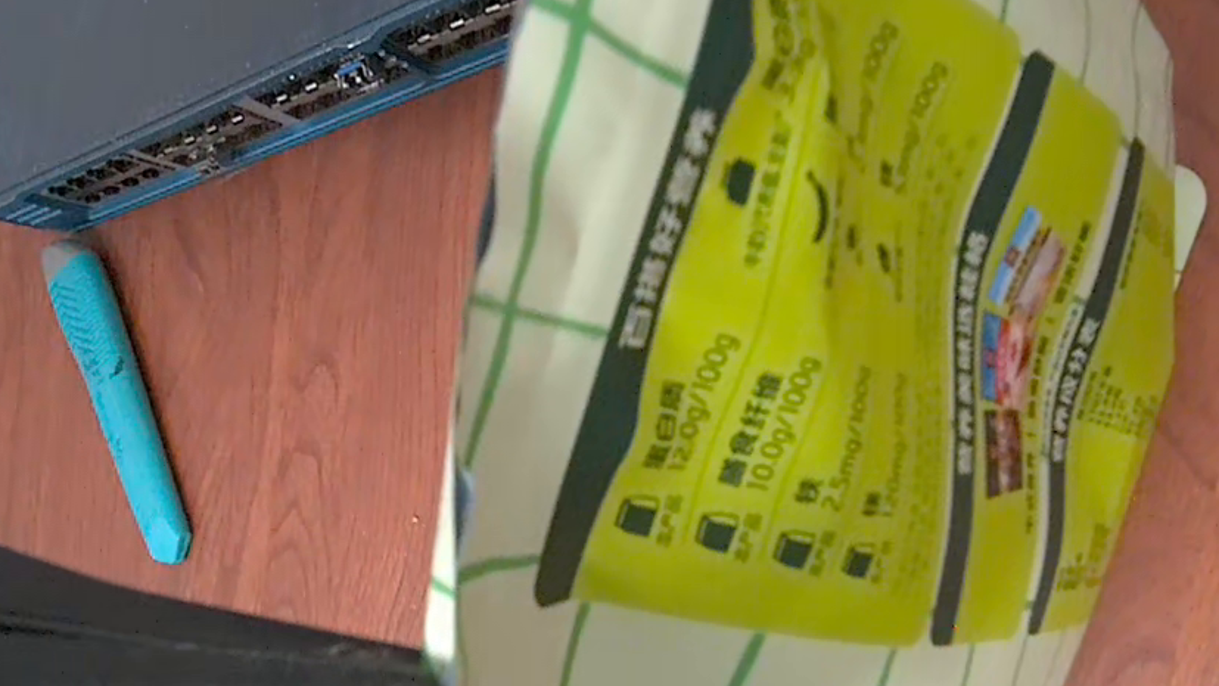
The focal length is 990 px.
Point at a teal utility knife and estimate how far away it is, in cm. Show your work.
Position in the image: (84, 303)
Edges: (60, 240), (184, 557)
Apparent size = sqrt((184 - 60)**2 + (557 - 240)**2) = 340 px
Real size ~ 15.4 cm
Depth = focal length * real size / apparent size = 990 * 15.4 / 340 = 44.8 cm
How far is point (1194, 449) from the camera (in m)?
0.239
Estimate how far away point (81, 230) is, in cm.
47.8
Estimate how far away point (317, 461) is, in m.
0.393
